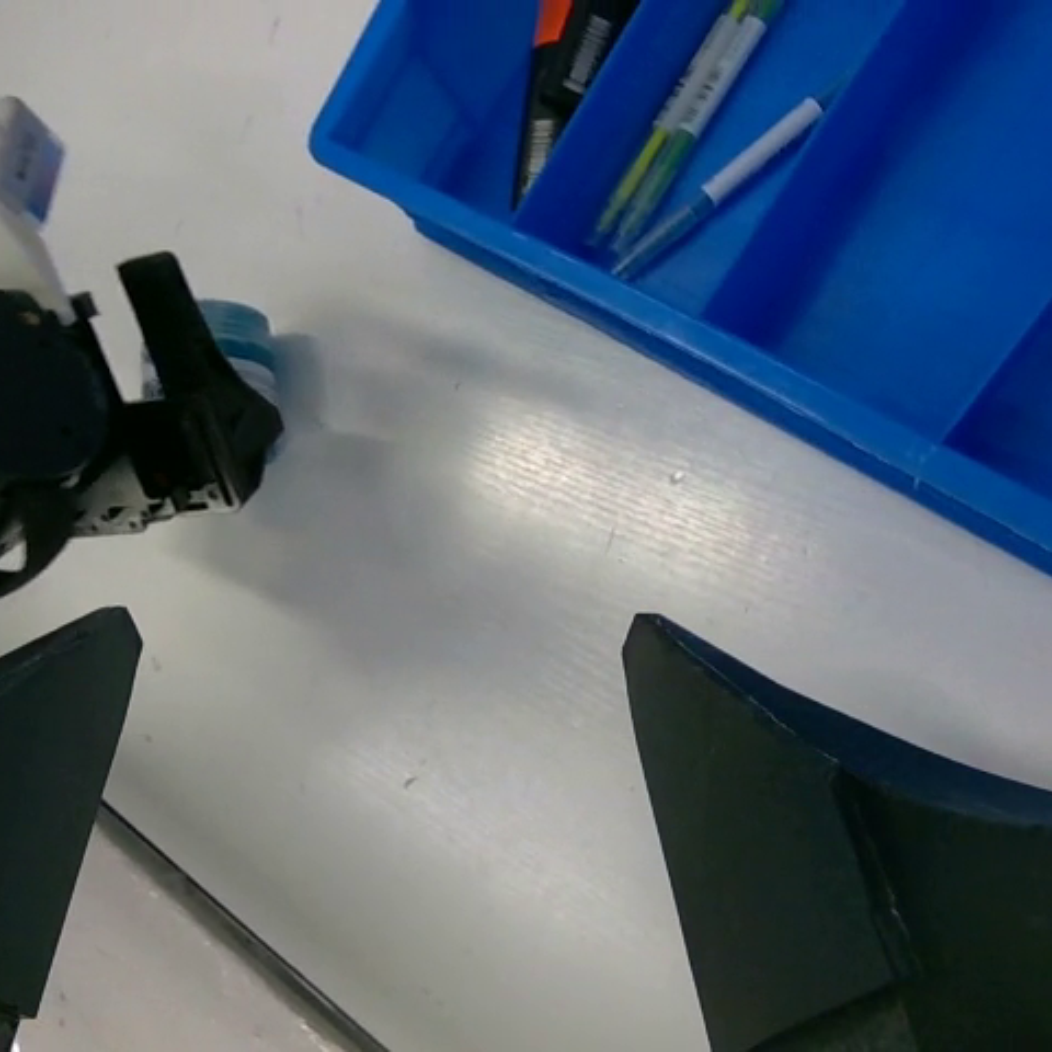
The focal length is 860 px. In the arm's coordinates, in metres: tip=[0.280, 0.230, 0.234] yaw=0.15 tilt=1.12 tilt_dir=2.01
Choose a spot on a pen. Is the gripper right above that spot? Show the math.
Pen: at (719, 38)
Spot straight below the gripper: (676, 650)
Error right in the picture ~ 0.035 m
Error up in the picture ~ 0.237 m
Picture right, in the arm's axes = (cos(yaw), sin(yaw)) = (cos(0.15), sin(0.15)) = (0.989, 0.149)
Picture up, in the arm's axes = (-sin(yaw), cos(yaw)) = (-0.149, 0.989)
Move = error right * picture right + error up * picture up = 0.035 * (0.989, 0.149) + 0.237 * (-0.149, 0.989) = (-0.001, 0.240) m
New position = tip + move = (0.280, 0.230) + (-0.001, 0.240) = (0.279, 0.470) m
Distance to move = sqrt((-0.001)**2 + 0.240**2) = 0.240 m
Lined up (within 0.02 m)? 0.240 >= 0.02, so no
